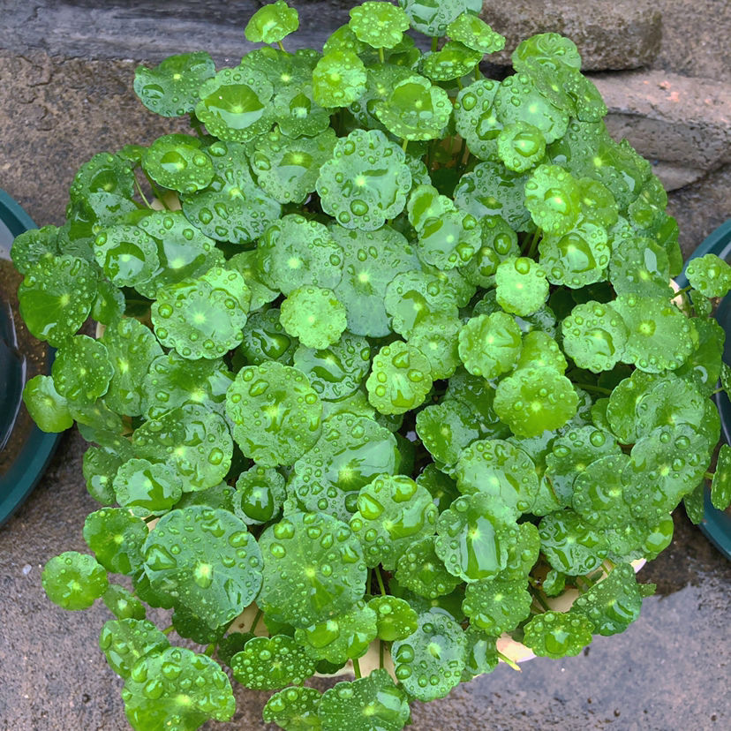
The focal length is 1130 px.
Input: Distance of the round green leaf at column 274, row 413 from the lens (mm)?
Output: 463 millimeters.
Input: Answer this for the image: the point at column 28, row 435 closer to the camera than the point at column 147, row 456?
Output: No.
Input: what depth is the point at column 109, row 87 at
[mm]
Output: 664 millimeters.
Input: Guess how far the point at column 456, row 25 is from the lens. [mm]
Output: 497 millimeters.
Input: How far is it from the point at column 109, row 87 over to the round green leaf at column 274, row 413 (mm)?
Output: 295 millimeters.
